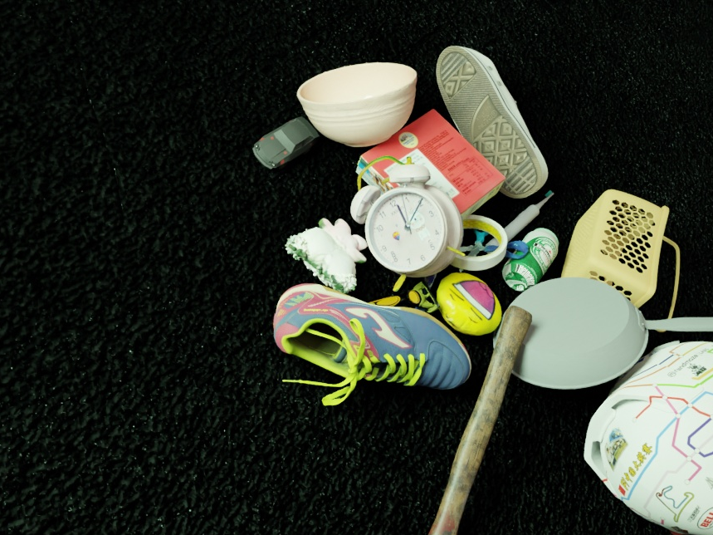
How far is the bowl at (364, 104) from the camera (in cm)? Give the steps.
Edge pixels: (296, 96), (415, 96)
Real size ≈ 15.3 cm
Size in the image = 415 − 296 = 119 px
Focal length ≈ 760 px
Distance = focal length × real size / size in the image = 760 × 15.3 / 119 = 97.7 cm
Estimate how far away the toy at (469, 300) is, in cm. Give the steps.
Edge pixels: (438, 304), (500, 304)
Real size ≈ 8.2 cm
Size in the image = 500 − 438 = 62 px
Distance = focal length × real size / size in the image = 760 × 8.2 / 62 = 100.5 cm
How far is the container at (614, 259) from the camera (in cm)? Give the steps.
Edge pixels: (572, 233), (680, 269)
Real size ≈ 17.0 cm
Size in the image = √((680 − 572)² + (269 − 233)²) = 114 px
Distance = focal length × real size / size in the image = 760 × 17.0 / 114 = 113.3 cm
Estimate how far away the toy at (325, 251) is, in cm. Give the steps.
Edge pixels: (291, 235), (353, 290)
Real size ≈ 9.8 cm
Size in the image = √((353 − 291)² + (290 − 235)²) = 83 px
Distance = focal length × real size / size in the image = 760 × 9.8 / 83 = 89.7 cm
